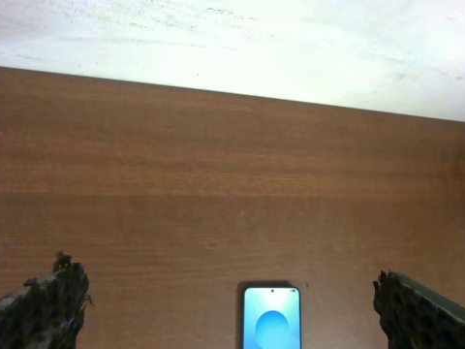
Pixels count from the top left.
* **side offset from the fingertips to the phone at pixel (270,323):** Right 4.0 cm.
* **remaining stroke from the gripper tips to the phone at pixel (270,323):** 19.0 cm.
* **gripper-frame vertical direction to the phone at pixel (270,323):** Down.
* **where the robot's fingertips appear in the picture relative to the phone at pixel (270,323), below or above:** Above.
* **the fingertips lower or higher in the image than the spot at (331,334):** Higher.
